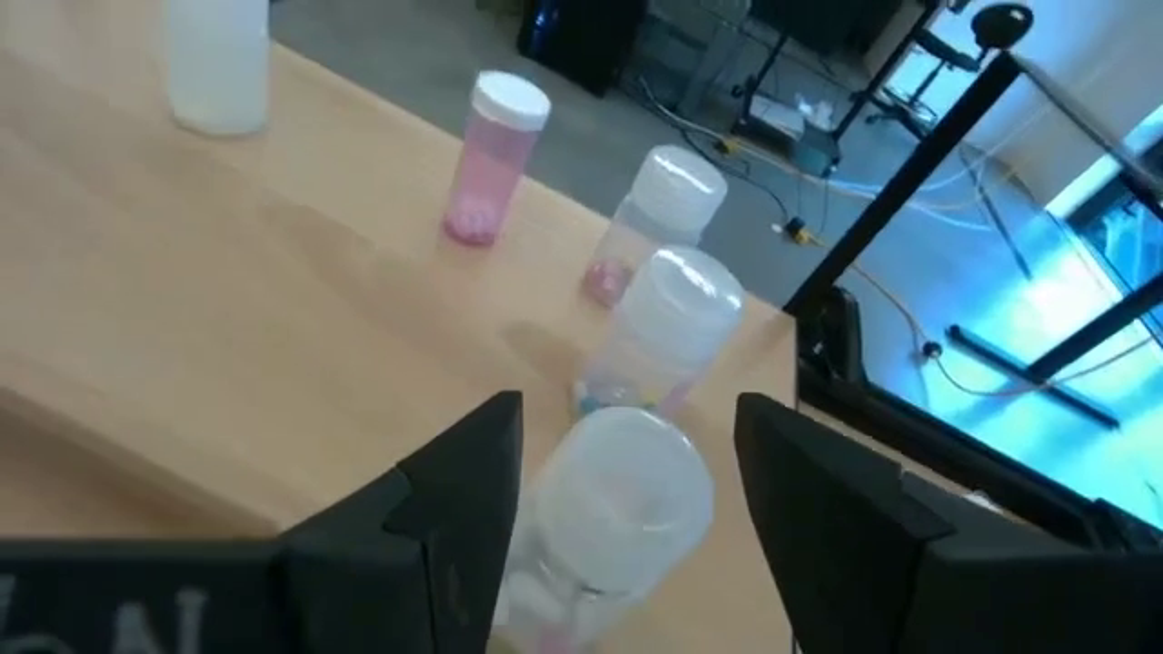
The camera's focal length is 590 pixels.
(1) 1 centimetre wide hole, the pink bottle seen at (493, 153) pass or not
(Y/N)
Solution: N.
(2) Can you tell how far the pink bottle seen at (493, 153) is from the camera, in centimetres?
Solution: Maybe 22 centimetres.
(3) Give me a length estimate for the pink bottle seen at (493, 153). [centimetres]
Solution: Roughly 7 centimetres at its longest.
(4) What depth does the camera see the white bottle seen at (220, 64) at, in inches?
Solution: Its depth is about 8 inches.
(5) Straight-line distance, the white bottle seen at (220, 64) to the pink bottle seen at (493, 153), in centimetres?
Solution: Roughly 10 centimetres.
